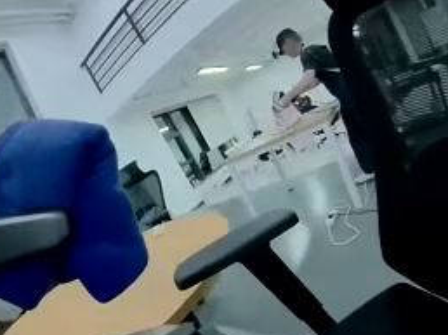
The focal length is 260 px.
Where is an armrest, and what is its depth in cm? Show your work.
Pixel: (252, 235)
Edge pixels: (174, 278), (295, 213)
Size in the image = √((295 − 174)² + (278 − 213)²) = 137 px
True size ≈ 23.8 cm
Distance from the camera = focal length × true size / size in the image = 260 × 23.8 / 137 = 45.2 cm
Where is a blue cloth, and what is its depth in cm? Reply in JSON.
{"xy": [44, 165], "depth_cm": 16.6}
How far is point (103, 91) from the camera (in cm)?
486.7
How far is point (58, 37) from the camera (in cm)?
447.2
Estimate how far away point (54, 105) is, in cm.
425.0
